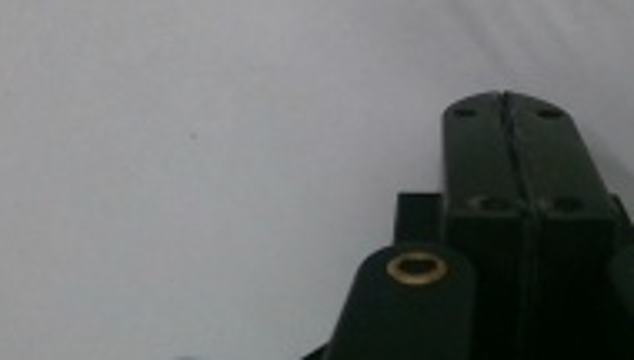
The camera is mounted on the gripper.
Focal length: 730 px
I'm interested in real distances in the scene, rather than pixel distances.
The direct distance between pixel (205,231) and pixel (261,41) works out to 0.03 m.
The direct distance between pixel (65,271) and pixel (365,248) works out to 0.05 m.
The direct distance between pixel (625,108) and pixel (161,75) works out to 0.07 m.
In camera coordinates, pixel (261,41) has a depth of 0.12 m.
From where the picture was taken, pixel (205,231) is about 0.12 m away.
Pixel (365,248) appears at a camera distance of 0.11 m.
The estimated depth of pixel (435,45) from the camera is 0.11 m.
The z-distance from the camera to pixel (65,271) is 0.12 m.
